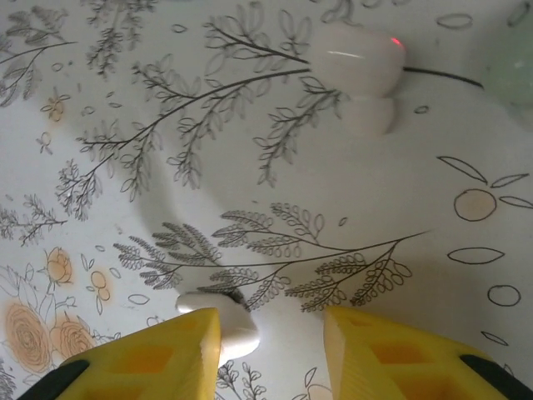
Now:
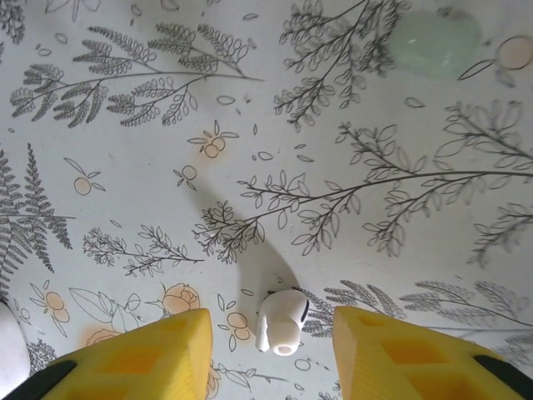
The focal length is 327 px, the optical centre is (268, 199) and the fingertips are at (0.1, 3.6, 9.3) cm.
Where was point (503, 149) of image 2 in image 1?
[257, 52]
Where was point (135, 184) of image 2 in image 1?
[15, 158]
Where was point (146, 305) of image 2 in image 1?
[38, 274]
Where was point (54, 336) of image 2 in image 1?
out of view
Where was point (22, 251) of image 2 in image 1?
out of view
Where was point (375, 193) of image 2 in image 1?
[169, 125]
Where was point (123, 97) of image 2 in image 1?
out of view
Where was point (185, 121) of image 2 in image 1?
[36, 93]
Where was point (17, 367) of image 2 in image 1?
out of view
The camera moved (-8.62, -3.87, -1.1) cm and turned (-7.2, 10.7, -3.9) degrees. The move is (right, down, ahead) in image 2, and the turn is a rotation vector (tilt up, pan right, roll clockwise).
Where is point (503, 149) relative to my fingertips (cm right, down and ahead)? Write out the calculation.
In image 1: (257, 52)
Lens distortion: small
With the camera's turn undone = (257, 52) rotated by (7.2, -10.7, 3.9) degrees = (204, -7)
Parallax in x = 204 − 503 = -299 px
Pixels from centre = 204 − 268 = -64 px
Depth = (focal length × move right − pixels from centre × move ahead) / parallax = (327 × (-8.62) − (-64) × (-1.1)) / (-299) = (-2818.74 − 70.4) / (-299) = -2889.14 / (-299) = 9.7 cm
Right of the camera ≈ 7.1 cm
Down from the camera ≈ -1.5 cm
From the fingertips = (right, down, depth) − fingertips = (7.1, -1.5, 9.7) − (0.1, 3.6, 9.3) = (7.0, -5.1, 0.4) cm
Between the fingers? no
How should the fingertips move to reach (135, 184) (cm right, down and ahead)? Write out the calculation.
In image 1: (15, 158)
Lens distortion: small
With the camera's turn undone = (15, 158) rotated by (7.2, -10.7, 3.9) degrees = (-106, 79)
Parallax in x = -106 − 135 = -241 px
Pixels from centre = -106 − 268 = -374 px
Depth = (focal length × move right − pixels from centre × move ahead) / parallax = (327 × (-8.62) − (-374) × (-1.1)) / (-241) = (-2818.74 − 411.4) / (-241) = -3230.14 / (-241) = 13.4 cm
Right of the camera = (x − centre x) × depth / focal length = (135 − 268) × 13.4 / 327 = -5.5 cm
Down from the camera = (y − centre y) × depth / focal length = (184 − 199) × 13.4 / 327 = -0.6 cm
From the fingertips = (right, down, depth) − fingertips = (-5.5, -0.6, 13.4) − (0.1, 3.6, 9.3) = (-5.6, -4.2, 4.1) cm
Between the fingers? no
